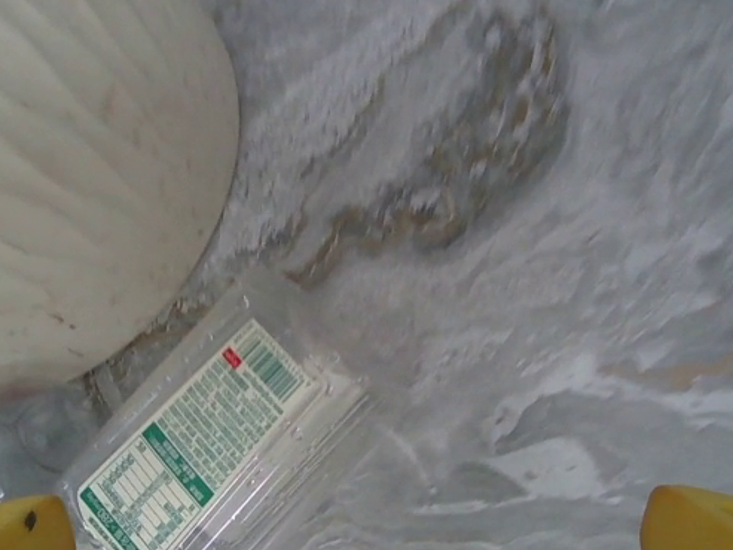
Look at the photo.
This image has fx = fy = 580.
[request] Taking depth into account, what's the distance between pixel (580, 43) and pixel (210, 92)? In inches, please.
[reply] About 5.6 in
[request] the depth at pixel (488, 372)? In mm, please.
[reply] About 201 mm
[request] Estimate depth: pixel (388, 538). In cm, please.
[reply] About 19.2 cm
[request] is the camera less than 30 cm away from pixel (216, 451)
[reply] Yes
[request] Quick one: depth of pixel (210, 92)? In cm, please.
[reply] About 21.4 cm
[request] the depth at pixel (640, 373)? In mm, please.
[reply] About 191 mm
